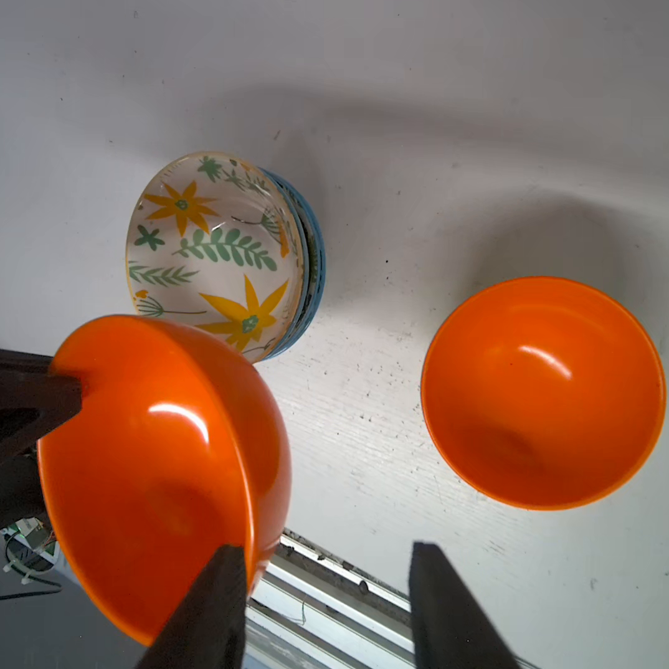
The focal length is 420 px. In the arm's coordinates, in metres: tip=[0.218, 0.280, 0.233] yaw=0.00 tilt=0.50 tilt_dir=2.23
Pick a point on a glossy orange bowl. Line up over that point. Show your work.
Glossy orange bowl: pixel (542, 390)
Where the gripper would land: (425, 381)
Error right in the picture ≈ 0.072 m
Error up in the picture ≈ 0.005 m (measured parallel to the ground, though from here the point appears below the landing spot)
Picture right, in the arm's axes = (cos(yaw), sin(yaw)) = (cos(0.00), sin(0.00)) = (1.000, 0.000)
Picture up, in the arm's axes = (-sin(yaw), cos(yaw)) = (0.000, 1.000)
Move = error right × picture right + error up × picture up = 0.072 × (1.000, 0.000) + 0.005 × (0.000, 1.000) = (0.072, 0.005) m
Goal = tip + move = (0.218, 0.280) + (0.072, 0.005) = (0.290, 0.285) m
Length of the move = √(0.072² + 0.005²) = 0.072 m
Lined up already (within 0.02 m)? 0.072 ≥ 0.02, so no
